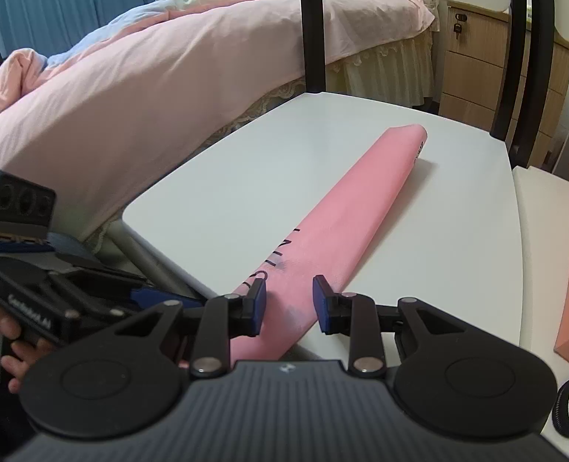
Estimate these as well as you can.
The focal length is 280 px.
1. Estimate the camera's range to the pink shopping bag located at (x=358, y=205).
0.186 meters
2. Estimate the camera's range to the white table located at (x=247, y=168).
0.283 meters
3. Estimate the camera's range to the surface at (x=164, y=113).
0.302 meters
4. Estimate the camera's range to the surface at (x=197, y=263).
0.202 meters
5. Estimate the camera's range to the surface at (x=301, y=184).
0.254 meters
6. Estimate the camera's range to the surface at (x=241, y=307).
0.099 meters
